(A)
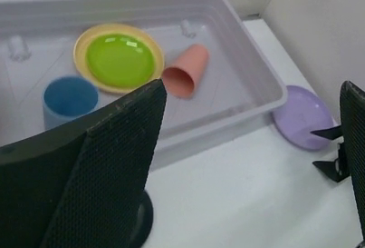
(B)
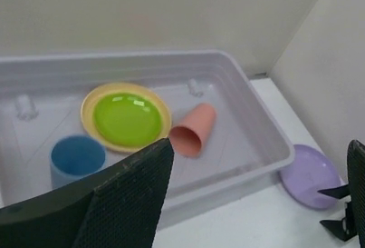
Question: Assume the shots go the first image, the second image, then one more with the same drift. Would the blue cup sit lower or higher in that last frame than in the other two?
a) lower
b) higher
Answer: a

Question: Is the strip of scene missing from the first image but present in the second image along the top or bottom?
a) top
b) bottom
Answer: a

